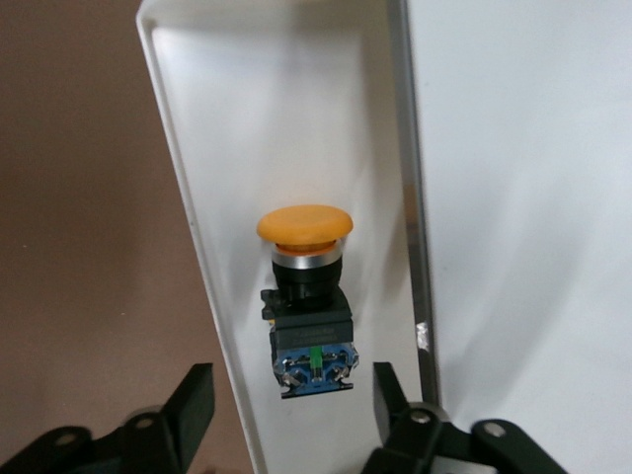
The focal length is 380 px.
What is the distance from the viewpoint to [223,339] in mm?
173

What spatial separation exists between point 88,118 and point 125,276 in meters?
0.155

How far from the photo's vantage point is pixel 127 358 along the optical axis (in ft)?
1.351

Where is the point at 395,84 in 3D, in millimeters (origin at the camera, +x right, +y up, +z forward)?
(20, 41, 101)

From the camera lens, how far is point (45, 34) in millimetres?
317

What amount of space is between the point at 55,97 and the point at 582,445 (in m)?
0.429

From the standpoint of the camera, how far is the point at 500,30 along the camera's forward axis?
0.092 metres

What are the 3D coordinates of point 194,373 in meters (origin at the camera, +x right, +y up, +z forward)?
(-0.047, -0.051, 0.144)

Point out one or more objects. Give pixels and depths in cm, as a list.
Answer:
- white floor (286,128): 15.0 cm

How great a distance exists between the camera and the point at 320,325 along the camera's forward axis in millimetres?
145

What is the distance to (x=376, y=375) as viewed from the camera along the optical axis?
143 millimetres

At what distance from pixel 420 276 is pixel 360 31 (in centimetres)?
9.6

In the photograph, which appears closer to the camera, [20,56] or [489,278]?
[489,278]

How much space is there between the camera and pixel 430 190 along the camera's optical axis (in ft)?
0.336

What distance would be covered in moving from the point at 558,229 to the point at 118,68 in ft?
1.189

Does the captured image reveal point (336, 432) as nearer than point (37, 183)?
Yes

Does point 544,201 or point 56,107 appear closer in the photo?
point 544,201

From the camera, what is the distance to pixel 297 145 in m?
0.153
